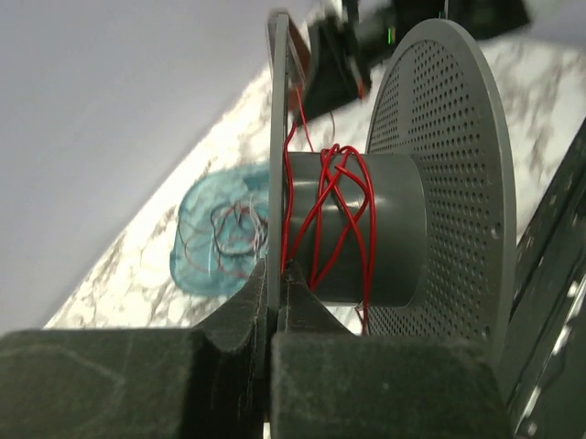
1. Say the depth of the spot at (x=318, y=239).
6.0 inches.
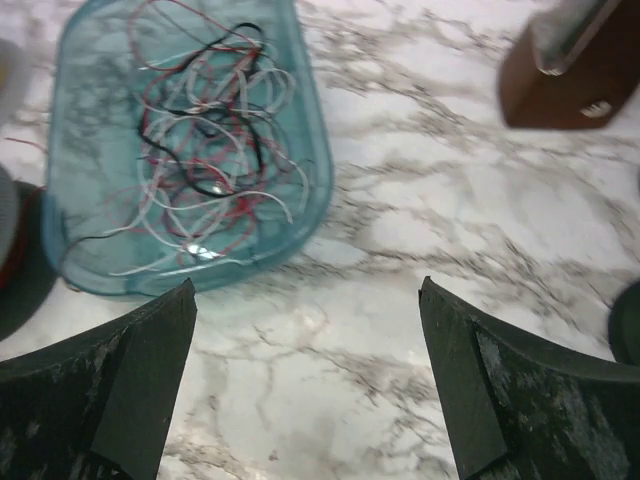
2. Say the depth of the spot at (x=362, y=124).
16.9 inches.
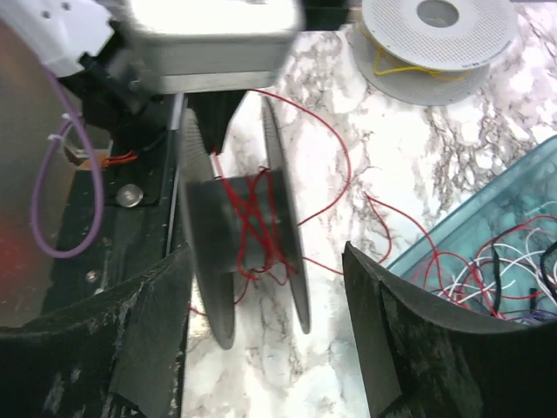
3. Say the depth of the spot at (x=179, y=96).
18.7 inches.
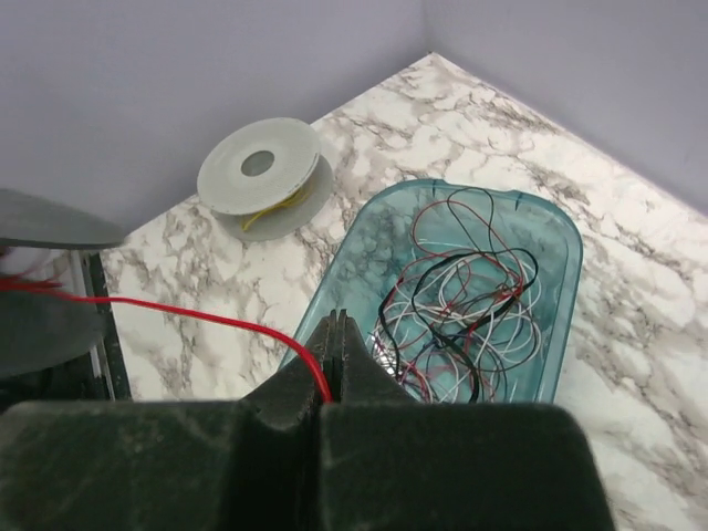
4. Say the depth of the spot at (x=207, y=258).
26.4 inches.
